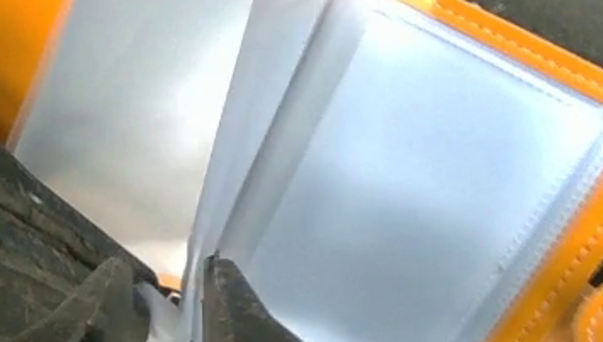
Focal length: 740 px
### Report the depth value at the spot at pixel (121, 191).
169 mm.

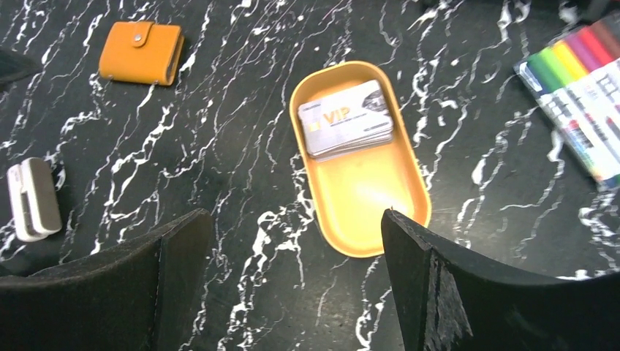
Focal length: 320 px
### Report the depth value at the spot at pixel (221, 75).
397 mm.

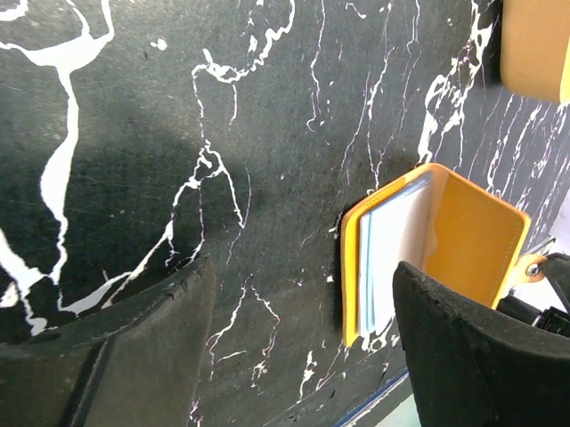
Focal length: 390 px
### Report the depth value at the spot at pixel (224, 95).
131 mm.

